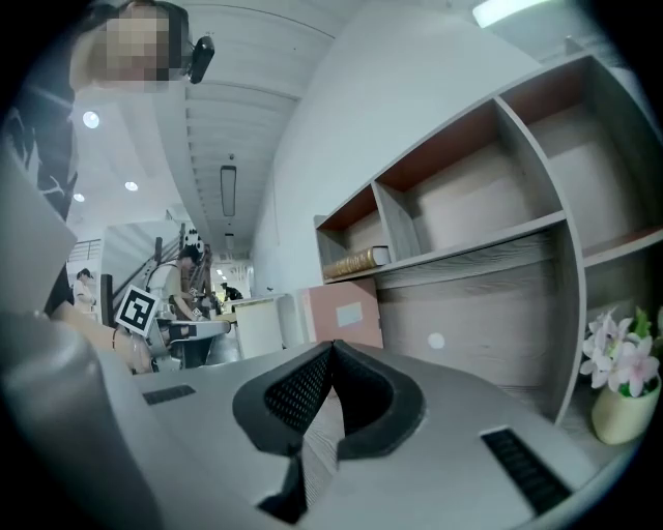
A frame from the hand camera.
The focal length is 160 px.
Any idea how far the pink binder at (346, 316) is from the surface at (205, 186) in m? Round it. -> My estimate is 2.91 metres.
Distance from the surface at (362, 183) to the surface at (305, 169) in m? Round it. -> About 0.63 metres apart.
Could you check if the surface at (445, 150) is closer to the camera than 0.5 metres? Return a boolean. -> True
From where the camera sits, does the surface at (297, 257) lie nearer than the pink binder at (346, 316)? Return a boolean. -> False
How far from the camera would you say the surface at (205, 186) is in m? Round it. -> About 1.95 metres from the camera.
